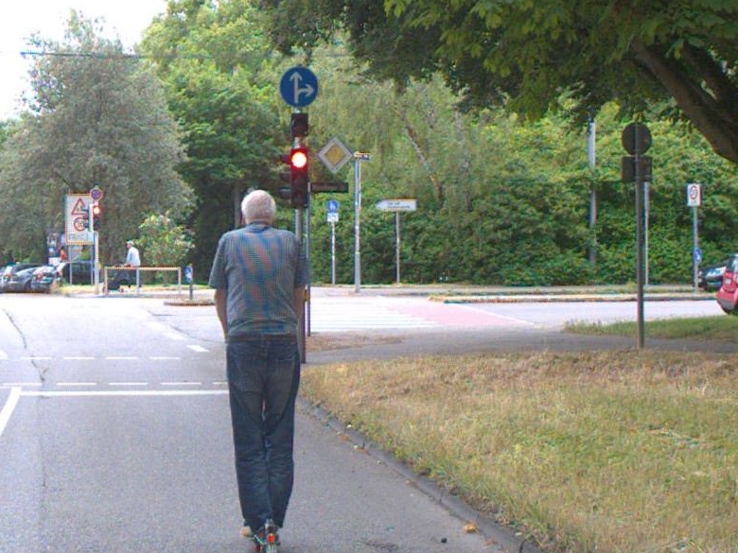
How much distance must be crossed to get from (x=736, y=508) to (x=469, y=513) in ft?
7.02

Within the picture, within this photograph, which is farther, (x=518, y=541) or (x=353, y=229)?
(x=353, y=229)

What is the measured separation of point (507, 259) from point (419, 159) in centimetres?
737

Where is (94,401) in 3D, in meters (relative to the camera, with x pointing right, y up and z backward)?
(-3.15, -1.37, -17.35)

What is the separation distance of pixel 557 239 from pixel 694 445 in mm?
46245

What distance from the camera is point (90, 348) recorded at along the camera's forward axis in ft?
87.2

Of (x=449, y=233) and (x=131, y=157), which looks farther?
(x=131, y=157)

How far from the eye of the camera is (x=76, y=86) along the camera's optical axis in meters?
61.2

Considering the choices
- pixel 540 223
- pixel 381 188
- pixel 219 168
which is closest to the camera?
pixel 540 223

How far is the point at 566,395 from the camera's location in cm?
1315

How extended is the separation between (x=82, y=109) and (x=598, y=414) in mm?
52276

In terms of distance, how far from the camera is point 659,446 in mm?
10100

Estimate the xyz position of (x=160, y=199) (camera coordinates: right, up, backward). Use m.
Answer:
(-8.57, 3.02, -62.24)

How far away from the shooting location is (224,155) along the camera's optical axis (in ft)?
233

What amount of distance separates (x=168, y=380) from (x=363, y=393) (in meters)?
5.36

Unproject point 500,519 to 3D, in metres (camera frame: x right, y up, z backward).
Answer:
(0.76, -1.35, -9.03)

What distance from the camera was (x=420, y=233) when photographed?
5544 cm

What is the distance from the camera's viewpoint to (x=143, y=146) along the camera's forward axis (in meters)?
61.9

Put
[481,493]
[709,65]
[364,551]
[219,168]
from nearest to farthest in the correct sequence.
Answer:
[364,551], [481,493], [709,65], [219,168]

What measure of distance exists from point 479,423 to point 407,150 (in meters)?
56.8

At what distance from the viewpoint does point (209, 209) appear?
7438cm

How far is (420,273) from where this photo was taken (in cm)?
5536

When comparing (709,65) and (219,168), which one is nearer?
(709,65)
